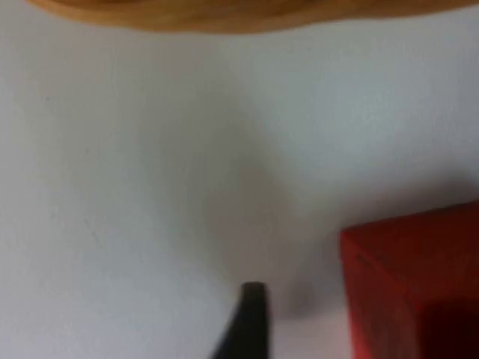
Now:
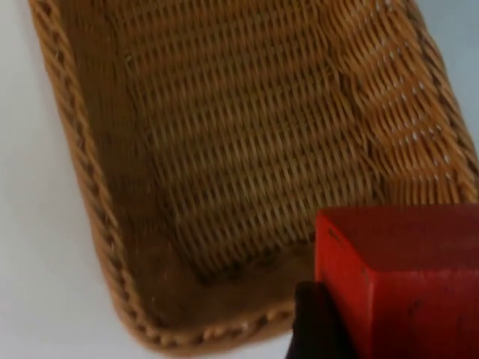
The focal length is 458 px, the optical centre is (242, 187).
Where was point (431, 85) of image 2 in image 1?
out of view
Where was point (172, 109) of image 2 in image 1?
out of view
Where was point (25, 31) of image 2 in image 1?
out of view
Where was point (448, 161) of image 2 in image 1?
out of view
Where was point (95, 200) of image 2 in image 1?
out of view
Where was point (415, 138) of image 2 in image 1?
out of view
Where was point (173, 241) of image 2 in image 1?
out of view
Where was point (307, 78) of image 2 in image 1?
out of view
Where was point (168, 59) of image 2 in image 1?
out of view
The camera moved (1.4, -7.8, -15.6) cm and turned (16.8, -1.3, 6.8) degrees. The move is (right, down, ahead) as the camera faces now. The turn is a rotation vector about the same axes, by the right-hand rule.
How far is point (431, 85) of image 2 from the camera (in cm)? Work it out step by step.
Match in image 1: out of view, so can't triangulate
Estimated depth ≈ 24.2 cm
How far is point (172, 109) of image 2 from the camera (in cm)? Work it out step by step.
Match in image 1: out of view, so can't triangulate
Estimated depth ≈ 28.6 cm
